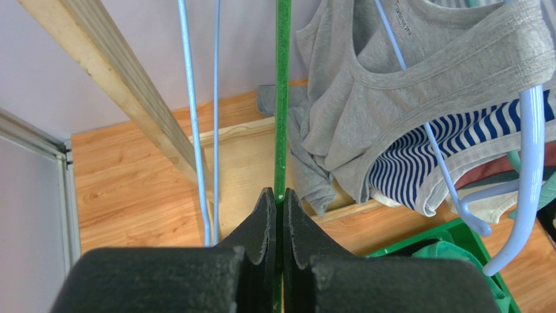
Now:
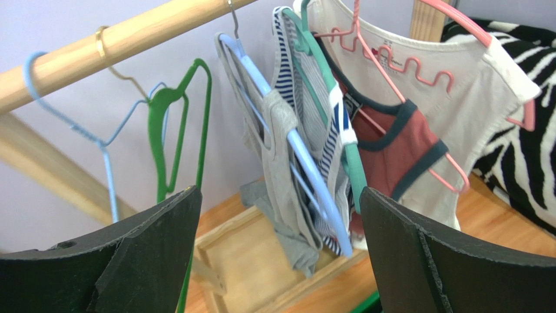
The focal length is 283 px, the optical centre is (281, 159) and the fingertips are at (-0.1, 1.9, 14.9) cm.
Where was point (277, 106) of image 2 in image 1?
[533, 27]
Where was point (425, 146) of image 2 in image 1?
out of view
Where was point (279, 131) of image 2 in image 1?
[497, 73]
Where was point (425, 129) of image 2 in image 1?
out of view
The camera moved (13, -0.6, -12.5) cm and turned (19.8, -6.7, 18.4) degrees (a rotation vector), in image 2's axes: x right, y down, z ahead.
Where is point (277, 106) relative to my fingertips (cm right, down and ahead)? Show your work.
Same point in image 1: (533, 27)
Lens distortion: small
Corrected for the turn = (533, 27) rotated by (-19.8, 6.7, -18.4) degrees = (517, 52)
Disparity in x = 517 − 277 = 240 px
Pixels from centre = 517 − 281 = 236 px
Depth = (focal length × move right − pixels from centre × move ahead) / disparity = (283 × 13 − 236 × (-12.5)) / 240 = (3679 − (-2950)) / 240 = 6629 / 240 = 27.6 cm
Right of the camera = (x − centre x) × depth / focal length = (277 − 281) × 27.6 / 283 = -0.4 cm
Down from the camera = (y − centre y) × depth / focal length = (106 − 159) × 27.6 / 283 = -5.2 cm
From the fingertips = (right, down, depth) − fingertips = (-0.4, -5.2, 27.6) − (-0.1, 1.9, 14.9) = (-0.3, -7.1, 12.7) cm
If I closed now, would that point be between the fingertips? no
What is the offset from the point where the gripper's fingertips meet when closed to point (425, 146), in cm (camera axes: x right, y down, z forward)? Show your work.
Same point in image 1: out of view, so can't triangulate
Estimated depth ≈ 31.5 cm
Right of the camera ≈ 16.2 cm
Down from the camera ≈ -1.4 cm
From the fingertips = (right, down, depth) − fingertips = (16.2, -1.4, 31.5) − (-0.1, 1.9, 14.9) = (16.3, -3.3, 16.6) cm
If I closed now, would that point be between the fingertips? no
